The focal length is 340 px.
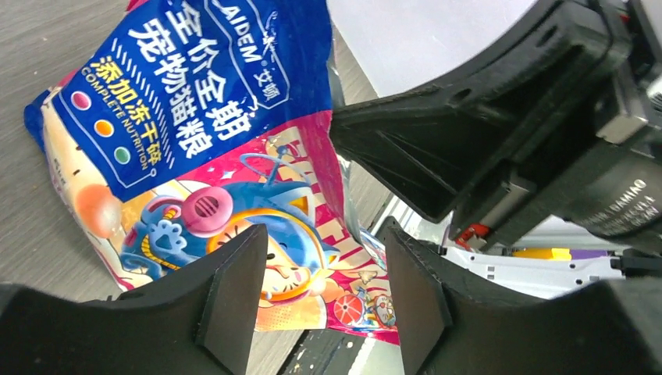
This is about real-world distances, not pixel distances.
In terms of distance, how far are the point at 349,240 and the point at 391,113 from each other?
0.315ft

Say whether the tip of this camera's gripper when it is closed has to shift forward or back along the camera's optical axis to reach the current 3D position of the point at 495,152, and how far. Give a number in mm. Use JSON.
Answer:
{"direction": "back", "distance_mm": 19}

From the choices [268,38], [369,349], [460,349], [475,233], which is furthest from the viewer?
[369,349]

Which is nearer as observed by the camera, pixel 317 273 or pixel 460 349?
pixel 460 349

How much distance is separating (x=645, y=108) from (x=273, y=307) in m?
0.219

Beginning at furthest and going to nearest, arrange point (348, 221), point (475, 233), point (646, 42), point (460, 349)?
1. point (348, 221)
2. point (475, 233)
3. point (646, 42)
4. point (460, 349)

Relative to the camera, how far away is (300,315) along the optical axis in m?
0.232

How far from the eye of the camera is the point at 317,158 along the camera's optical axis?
0.638 ft

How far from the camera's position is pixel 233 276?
0.098 meters

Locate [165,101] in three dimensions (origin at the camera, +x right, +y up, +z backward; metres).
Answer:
(-0.103, 0.054, -0.207)

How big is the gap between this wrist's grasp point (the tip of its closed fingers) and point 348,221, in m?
0.055

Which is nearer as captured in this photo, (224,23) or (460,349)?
(460,349)

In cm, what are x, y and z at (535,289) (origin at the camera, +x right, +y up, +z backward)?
(23.9, -11.8, -38.9)

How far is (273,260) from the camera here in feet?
0.741

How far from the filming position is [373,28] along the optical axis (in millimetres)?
626

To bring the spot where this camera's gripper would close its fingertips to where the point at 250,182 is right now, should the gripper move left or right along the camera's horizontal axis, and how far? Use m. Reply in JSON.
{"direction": "left", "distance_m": 0.049}

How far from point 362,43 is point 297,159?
1.690ft

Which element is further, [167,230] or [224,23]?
[167,230]

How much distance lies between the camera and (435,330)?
78 millimetres

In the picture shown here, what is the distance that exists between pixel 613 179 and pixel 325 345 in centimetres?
47.5

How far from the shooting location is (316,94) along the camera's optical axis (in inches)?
6.74

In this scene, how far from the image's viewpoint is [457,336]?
0.217 feet

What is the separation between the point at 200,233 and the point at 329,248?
8.7 centimetres

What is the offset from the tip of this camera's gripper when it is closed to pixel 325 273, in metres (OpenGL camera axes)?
(-0.001, -0.038, -0.077)

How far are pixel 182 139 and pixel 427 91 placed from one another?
0.149 m

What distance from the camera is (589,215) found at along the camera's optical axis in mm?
128

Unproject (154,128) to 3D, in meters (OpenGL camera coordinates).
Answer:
(-0.112, 0.038, -0.213)
